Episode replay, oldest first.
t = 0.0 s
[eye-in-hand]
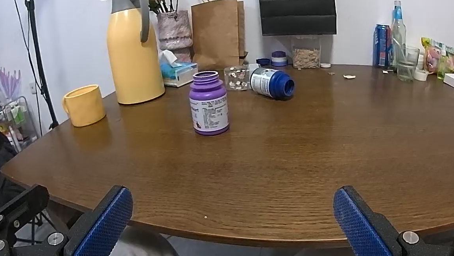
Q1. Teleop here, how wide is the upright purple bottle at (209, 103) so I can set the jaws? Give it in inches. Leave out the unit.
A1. 2.4

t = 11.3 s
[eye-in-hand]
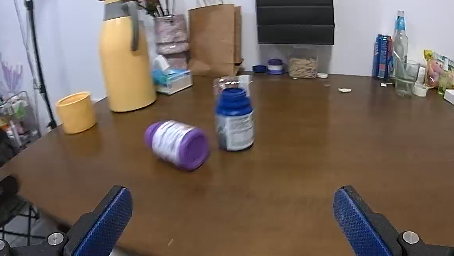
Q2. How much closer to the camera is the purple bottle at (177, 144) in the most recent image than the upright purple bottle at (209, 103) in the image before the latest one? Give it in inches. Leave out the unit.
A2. 2.0

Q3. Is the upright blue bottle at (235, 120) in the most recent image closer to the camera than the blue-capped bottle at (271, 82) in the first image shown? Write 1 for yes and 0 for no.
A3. 1

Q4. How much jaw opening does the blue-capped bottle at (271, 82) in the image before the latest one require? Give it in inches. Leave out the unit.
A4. 2.5

